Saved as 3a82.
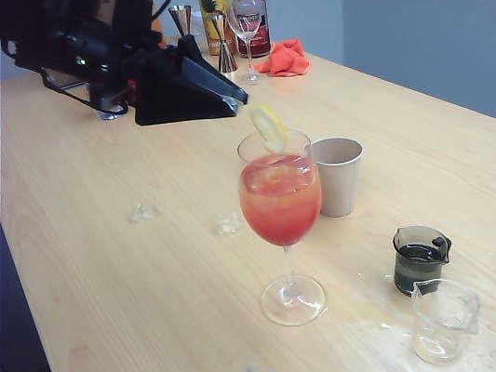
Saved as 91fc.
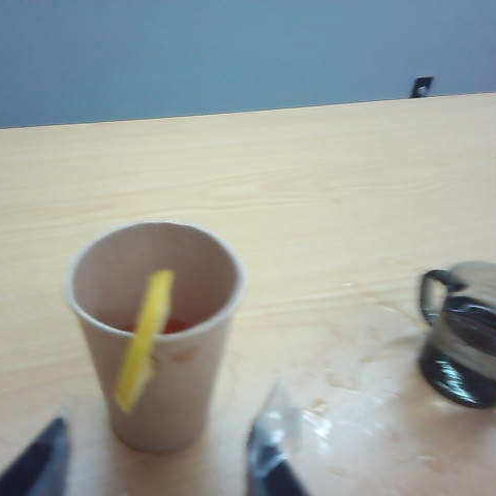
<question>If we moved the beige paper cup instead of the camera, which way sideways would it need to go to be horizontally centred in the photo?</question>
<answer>Right.</answer>
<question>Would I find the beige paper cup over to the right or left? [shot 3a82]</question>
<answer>Right.</answer>
